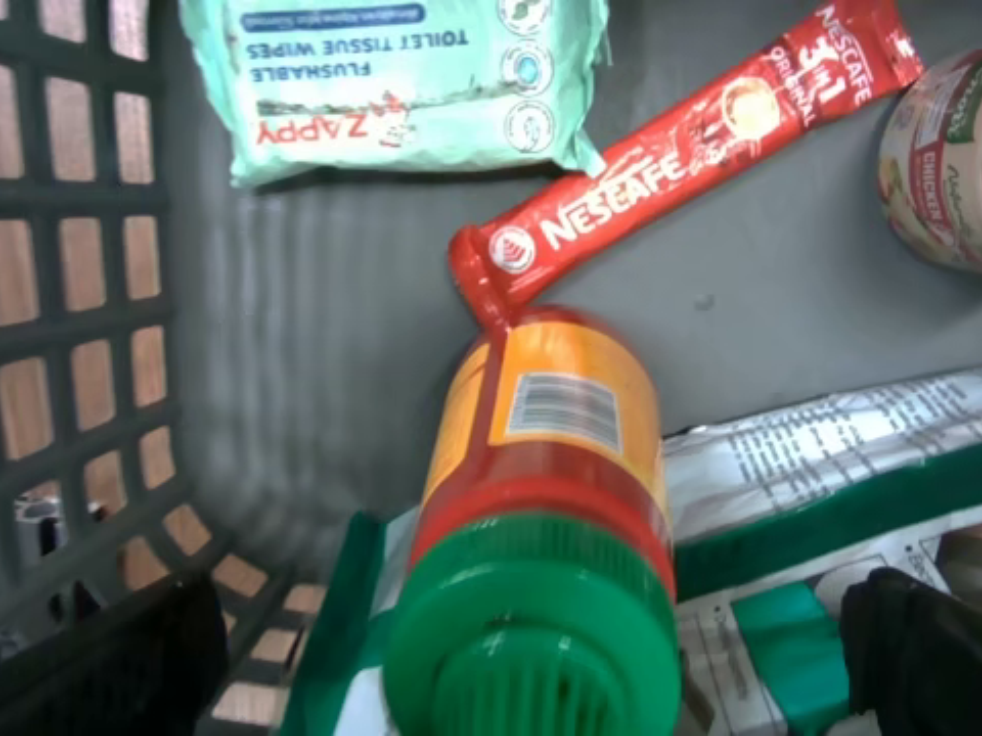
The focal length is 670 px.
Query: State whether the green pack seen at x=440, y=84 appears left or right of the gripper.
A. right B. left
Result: B
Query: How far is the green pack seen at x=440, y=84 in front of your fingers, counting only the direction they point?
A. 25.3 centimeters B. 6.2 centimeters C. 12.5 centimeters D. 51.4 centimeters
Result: C
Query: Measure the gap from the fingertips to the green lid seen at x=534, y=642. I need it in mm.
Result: 5 millimeters
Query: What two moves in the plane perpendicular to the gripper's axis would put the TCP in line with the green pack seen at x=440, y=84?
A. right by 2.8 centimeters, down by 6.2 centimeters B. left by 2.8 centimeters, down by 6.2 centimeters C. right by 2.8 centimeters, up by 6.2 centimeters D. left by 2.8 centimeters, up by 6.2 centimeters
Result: D
